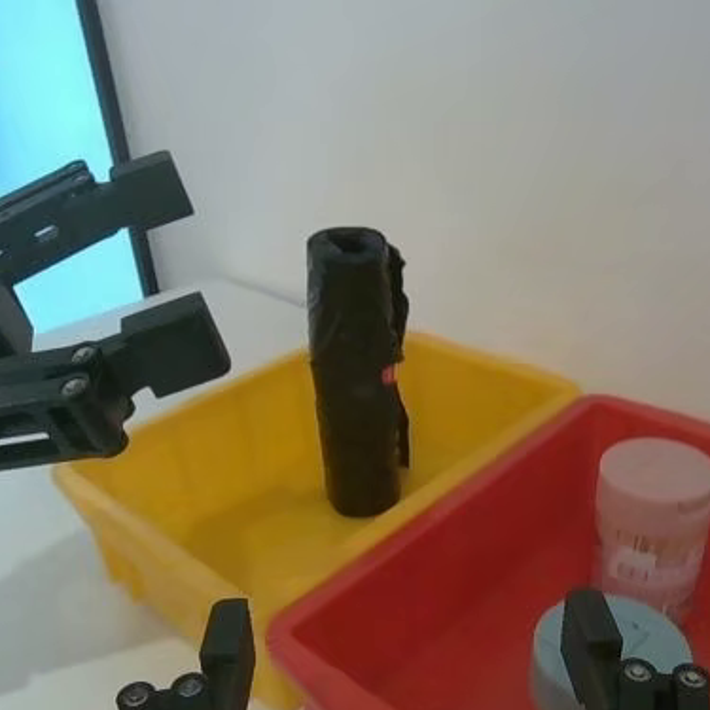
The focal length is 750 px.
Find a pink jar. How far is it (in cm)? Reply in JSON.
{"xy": [654, 521], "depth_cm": 31.0}
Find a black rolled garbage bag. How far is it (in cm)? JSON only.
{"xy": [351, 370], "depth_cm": 39.2}
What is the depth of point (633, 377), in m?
0.494
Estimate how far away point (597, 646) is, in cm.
16.0
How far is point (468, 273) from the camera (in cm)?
56.5
